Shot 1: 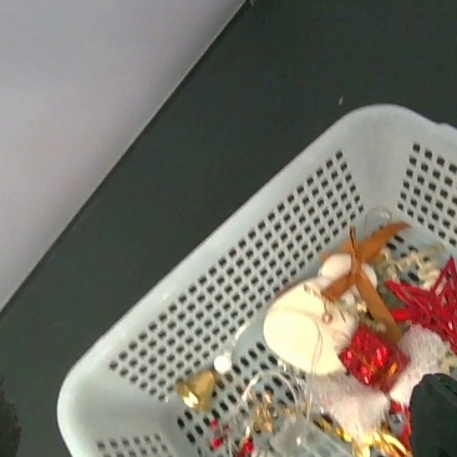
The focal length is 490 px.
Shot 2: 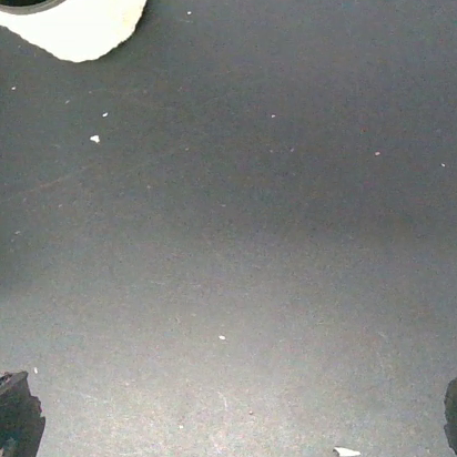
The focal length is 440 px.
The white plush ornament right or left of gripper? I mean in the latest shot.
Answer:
left
